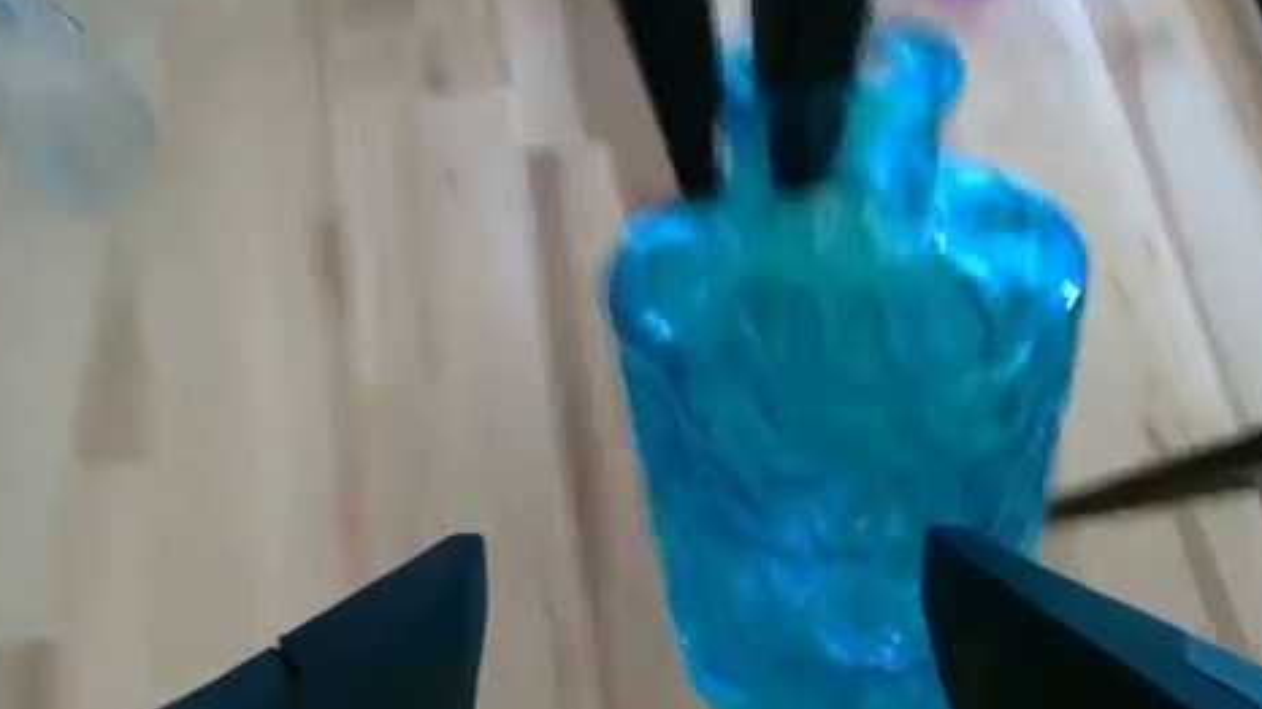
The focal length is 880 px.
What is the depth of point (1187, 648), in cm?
7.3
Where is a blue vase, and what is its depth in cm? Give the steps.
Position in the image: (846, 317)
Opposite edges: (636, 447), (1074, 358)
Size in pixels = sqrt((1074 - 636)**2 + (447 - 358)**2) = 447 px
True size ~ 5.8 cm
Distance from the camera = focal length * true size / size in pixels = 880 * 5.8 / 447 = 11.4 cm
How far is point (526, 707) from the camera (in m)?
0.36
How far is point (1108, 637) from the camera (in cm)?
7.5
